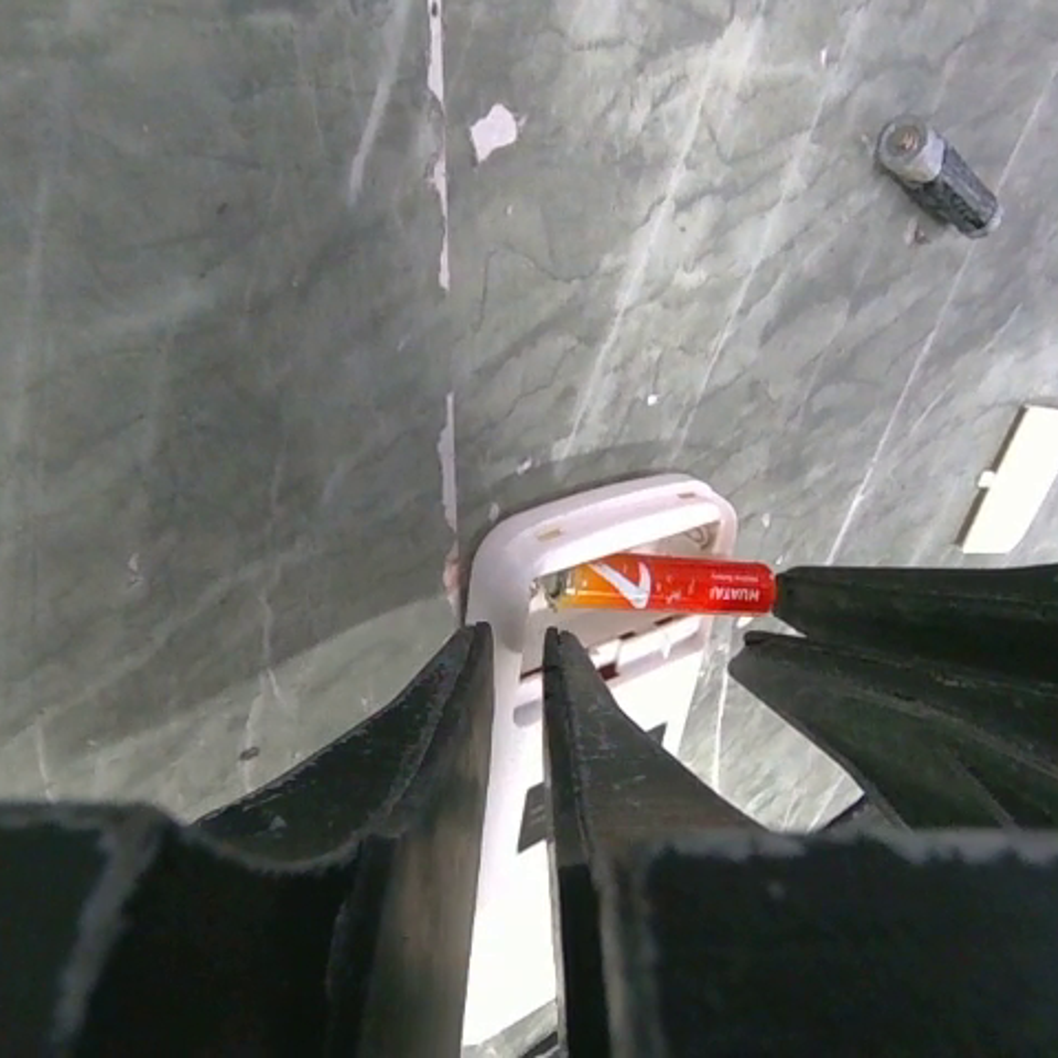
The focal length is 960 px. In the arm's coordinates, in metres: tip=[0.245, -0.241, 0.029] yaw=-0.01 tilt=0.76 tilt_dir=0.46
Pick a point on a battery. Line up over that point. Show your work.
Battery: at (624, 583)
Spot straight below the gripper: (444, 589)
Offset right in the picture ~ 0.025 m
Offset up in the picture ~ 0.000 m
Picture right, in the arm's axes = (cos(yaw), sin(yaw)) = (cos(-0.01), sin(-0.01)) = (1.000, -0.010)
Picture up, in the arm's axes = (-sin(yaw), cos(yaw)) = (0.010, 1.000)
Move = offset right * picture right + offset up * picture up = 0.025 * (1.000, -0.010) + 0.000 * (0.010, 1.000) = (0.025, 0.000) m
Target = tip + move = (0.245, -0.241) + (0.025, 0.000) = (0.270, -0.241) m
Distance to move = sqrt(0.025**2 + 0.000**2) = 0.025 m
Lined up before moving (within 0.02 m)? 0.025 >= 0.02, so no
